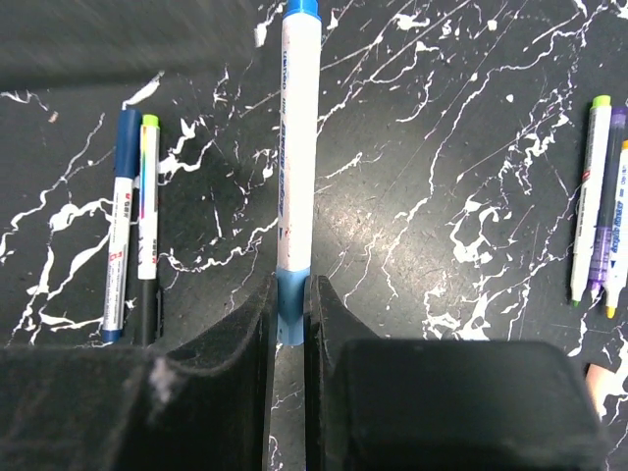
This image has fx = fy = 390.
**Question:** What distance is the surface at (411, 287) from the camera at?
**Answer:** 9.6 in

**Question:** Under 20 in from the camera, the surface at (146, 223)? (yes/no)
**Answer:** yes

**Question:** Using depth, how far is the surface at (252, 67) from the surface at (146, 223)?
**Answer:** 4.6 in

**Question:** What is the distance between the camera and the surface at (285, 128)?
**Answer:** 5.2 in

